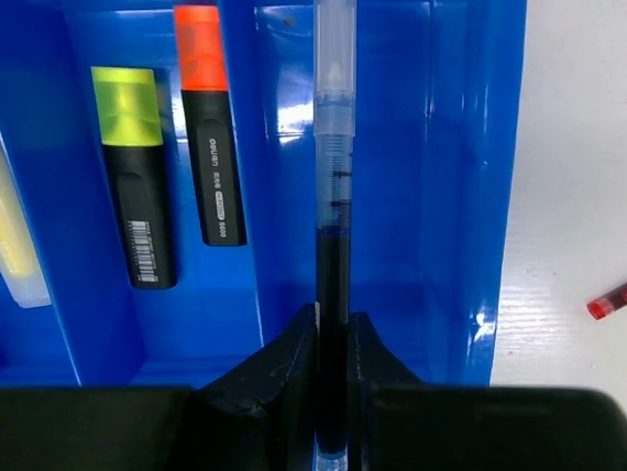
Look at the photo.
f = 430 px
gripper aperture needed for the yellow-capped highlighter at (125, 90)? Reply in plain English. 2.5cm, roughly.
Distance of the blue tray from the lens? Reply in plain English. Somewhere near 19.1cm.
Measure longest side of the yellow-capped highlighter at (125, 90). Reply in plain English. About 10.2cm, I think.
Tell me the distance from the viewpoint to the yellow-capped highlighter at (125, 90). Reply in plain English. Looks like 18.5cm.
